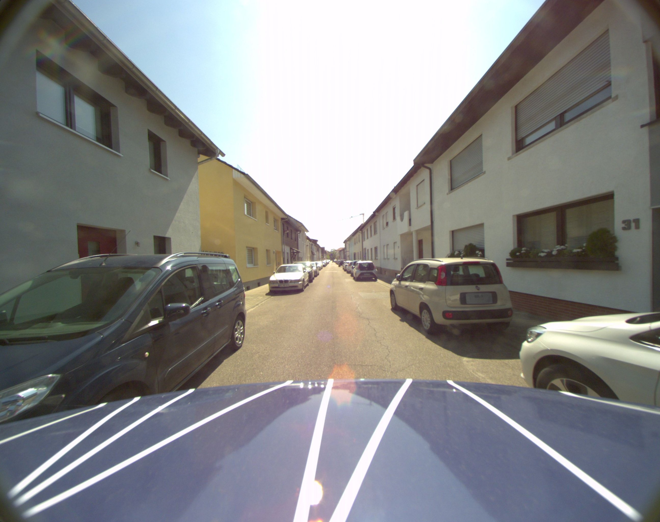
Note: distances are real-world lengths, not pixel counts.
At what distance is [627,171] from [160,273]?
7.07 meters

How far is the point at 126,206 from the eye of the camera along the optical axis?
546 cm

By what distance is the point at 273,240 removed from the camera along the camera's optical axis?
1845cm

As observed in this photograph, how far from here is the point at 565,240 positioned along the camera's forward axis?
4884 mm

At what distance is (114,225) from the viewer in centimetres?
515

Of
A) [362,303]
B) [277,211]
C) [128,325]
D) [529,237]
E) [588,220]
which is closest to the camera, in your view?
[128,325]

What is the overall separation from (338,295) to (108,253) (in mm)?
7827

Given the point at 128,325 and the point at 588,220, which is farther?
the point at 588,220

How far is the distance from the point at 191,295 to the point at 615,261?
22.2 feet

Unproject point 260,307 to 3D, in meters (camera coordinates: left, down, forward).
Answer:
(2.73, 1.69, 8.92)

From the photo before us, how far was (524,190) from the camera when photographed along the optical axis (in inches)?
226

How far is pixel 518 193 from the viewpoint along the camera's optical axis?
5.94 meters

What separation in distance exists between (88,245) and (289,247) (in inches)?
834

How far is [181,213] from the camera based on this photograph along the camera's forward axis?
746 centimetres

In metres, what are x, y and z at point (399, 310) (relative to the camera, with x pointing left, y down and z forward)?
(-1.87, 1.28, 6.39)

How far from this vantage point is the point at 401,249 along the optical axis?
16.5 metres

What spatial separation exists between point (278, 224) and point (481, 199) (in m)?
16.5

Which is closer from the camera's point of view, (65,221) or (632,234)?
(632,234)

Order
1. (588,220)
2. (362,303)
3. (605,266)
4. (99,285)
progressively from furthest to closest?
(362,303)
(588,220)
(605,266)
(99,285)

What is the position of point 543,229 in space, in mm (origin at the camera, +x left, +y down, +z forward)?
(-5340, -863, 5829)

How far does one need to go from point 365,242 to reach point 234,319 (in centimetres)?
3171

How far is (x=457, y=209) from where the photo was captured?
28.8ft

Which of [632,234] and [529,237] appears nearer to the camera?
[632,234]
